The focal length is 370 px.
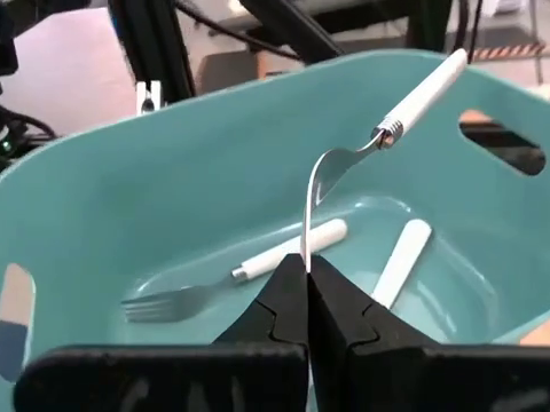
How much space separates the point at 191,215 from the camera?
0.255 m

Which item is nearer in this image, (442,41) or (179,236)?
(179,236)

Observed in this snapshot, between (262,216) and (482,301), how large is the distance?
15.4 cm

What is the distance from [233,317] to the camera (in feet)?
0.787

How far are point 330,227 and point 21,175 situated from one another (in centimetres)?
19.2

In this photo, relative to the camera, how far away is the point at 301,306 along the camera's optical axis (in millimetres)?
73

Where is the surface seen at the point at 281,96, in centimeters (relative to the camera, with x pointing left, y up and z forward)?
(-0.4, 6.9, 23.5)

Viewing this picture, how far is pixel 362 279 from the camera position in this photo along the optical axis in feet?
0.823

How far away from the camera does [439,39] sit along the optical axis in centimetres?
64.0

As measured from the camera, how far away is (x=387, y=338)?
0.201 feet

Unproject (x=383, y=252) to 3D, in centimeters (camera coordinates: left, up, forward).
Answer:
(-7.7, -3.3, 26.5)

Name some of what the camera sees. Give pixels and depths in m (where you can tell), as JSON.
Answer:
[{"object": "teal bin", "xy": [69, 207], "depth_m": 0.208}, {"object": "white-handled fork", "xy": [378, 137]}]

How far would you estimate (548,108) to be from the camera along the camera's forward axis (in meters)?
0.183

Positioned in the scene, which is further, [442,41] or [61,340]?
[442,41]

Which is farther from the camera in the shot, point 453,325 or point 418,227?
point 418,227

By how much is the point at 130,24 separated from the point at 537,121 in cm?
25.9

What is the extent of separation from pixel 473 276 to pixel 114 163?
0.237 metres

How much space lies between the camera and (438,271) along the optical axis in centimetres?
25.2
